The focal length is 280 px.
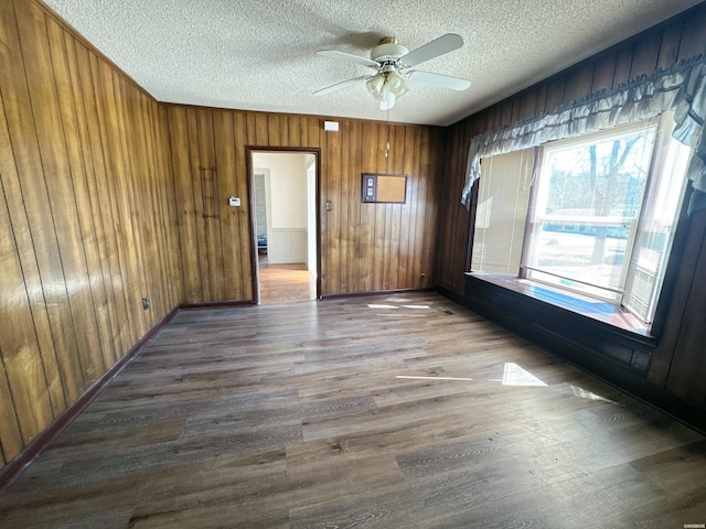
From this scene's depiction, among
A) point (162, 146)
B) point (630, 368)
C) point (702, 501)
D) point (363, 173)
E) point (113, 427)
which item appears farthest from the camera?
point (363, 173)

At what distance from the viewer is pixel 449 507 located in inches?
48.9

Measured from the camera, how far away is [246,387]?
2066 millimetres

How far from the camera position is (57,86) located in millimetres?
1705

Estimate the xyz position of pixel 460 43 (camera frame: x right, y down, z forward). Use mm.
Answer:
(591, -1216, 1545)

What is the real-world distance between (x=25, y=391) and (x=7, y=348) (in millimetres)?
275

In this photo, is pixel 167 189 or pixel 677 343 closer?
pixel 677 343

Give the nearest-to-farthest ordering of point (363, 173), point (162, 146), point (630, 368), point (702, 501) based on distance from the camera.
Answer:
1. point (702, 501)
2. point (630, 368)
3. point (162, 146)
4. point (363, 173)

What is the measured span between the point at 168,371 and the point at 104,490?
1025mm

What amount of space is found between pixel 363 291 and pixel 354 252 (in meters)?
0.61

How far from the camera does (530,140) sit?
8.83 ft

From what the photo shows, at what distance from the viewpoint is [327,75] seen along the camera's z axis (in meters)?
2.52

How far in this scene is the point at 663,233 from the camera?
1901mm

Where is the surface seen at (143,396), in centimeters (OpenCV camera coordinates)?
(-145, 92, 195)

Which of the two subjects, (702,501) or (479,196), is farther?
(479,196)

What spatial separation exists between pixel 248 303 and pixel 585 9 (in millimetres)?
4110

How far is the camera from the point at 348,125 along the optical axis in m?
3.79

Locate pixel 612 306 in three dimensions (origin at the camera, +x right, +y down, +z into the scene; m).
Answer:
(2.18, 0.36, 2.36)

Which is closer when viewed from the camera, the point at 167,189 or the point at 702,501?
the point at 702,501

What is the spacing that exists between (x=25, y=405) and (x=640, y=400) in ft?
12.1

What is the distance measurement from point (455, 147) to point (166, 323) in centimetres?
429

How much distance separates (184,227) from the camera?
137 inches

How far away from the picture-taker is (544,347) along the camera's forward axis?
8.72 feet
